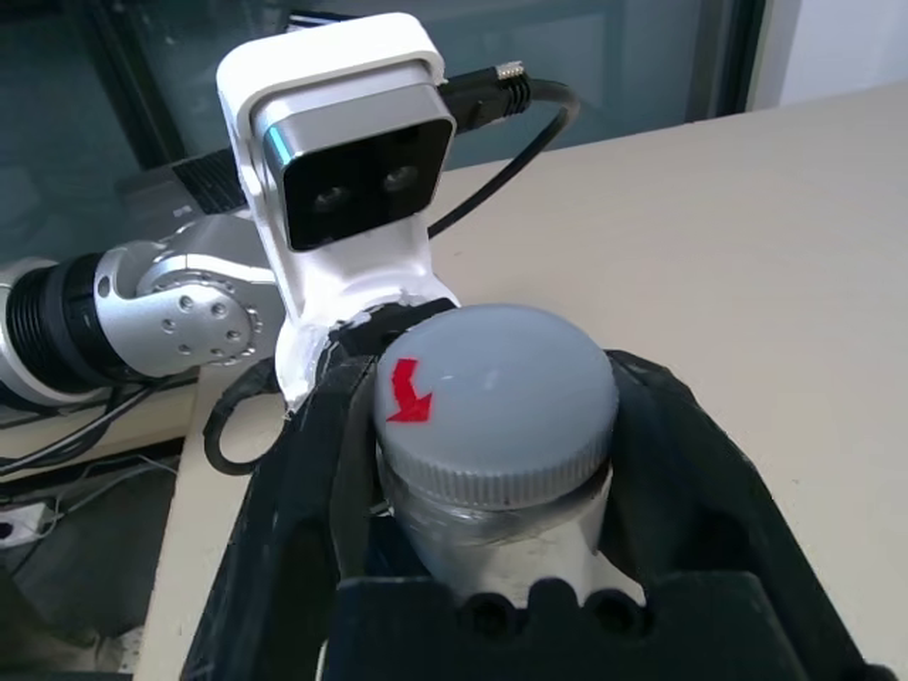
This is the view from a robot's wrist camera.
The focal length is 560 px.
Operator: width of the round grey cap? Answer in cm. Reply in plain English.
Robot: Just about 4.7 cm.
